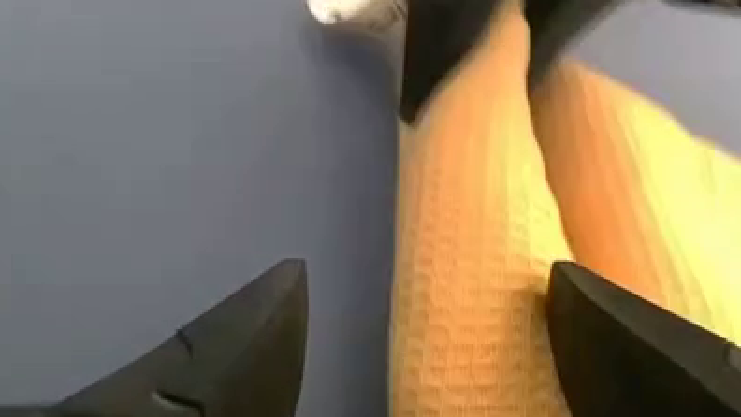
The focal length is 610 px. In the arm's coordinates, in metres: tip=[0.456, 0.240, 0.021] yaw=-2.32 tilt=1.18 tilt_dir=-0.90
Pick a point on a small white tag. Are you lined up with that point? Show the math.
Small white tag: at (356, 4)
Spot straight below the gripper: (415, 298)
Offset right in the picture ~ -0.012 m
Offset up in the picture ~ 0.114 m
Picture right, in the arm's axes = (cos(yaw), sin(yaw)) = (cos(-2.32), sin(-2.32)) = (-0.681, -0.732)
Picture up, in the arm's axes = (-sin(yaw), cos(yaw)) = (0.732, -0.681)
Move = offset right * picture right + offset up * picture up = -0.012 * (-0.681, -0.732) + 0.114 * (0.732, -0.681) = (0.092, -0.069) m
Target = tip + move = (0.456, 0.240) + (0.092, -0.069) = (0.548, 0.171) m
Length of the move = sqrt(0.092**2 + (-0.069)**2) = 0.115 m
Lined up (within 0.02 m)? 0.115 >= 0.02, so no
